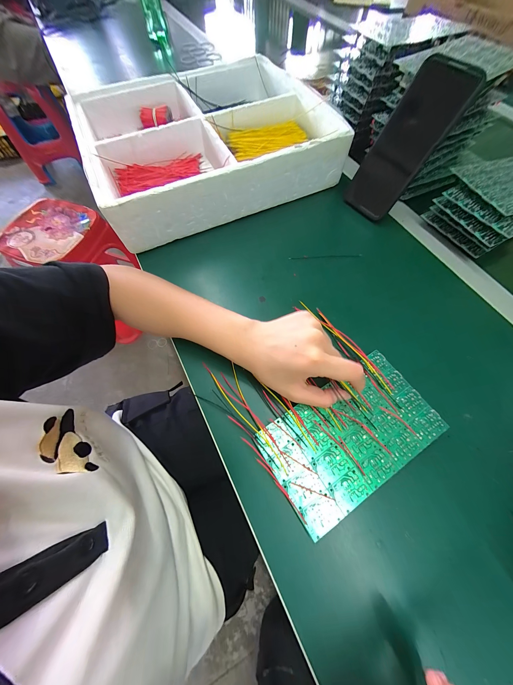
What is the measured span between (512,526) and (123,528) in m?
0.362

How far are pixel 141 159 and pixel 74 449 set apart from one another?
0.442m

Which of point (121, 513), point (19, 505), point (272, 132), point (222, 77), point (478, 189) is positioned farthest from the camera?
point (222, 77)

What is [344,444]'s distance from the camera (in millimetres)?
232

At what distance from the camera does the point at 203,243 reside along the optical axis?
39.1cm

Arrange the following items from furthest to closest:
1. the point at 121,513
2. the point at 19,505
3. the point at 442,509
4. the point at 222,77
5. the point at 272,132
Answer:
the point at 222,77
the point at 272,132
the point at 442,509
the point at 121,513
the point at 19,505

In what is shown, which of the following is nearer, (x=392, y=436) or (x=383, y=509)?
(x=392, y=436)

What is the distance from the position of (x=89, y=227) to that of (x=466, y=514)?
1.161 m

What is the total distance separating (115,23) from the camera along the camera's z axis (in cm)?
97.2

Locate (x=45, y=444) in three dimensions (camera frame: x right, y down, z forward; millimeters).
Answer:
(-184, 89, 201)

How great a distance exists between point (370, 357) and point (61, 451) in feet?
1.076

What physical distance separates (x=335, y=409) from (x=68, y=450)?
0.267 meters

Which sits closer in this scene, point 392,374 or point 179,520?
point 392,374

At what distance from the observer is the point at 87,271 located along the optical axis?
0.263m

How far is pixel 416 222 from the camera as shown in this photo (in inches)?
14.78

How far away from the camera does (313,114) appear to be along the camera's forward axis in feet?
1.234

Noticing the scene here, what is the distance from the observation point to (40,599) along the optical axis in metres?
0.149

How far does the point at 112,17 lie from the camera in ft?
3.202

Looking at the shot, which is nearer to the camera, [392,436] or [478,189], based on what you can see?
[392,436]

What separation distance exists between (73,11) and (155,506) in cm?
201.4

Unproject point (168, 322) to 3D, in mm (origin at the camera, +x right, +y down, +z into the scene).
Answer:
(-103, -23, 270)

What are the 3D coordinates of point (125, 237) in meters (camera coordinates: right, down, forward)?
(-0.186, -0.149, 0.327)

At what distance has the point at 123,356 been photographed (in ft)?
3.734
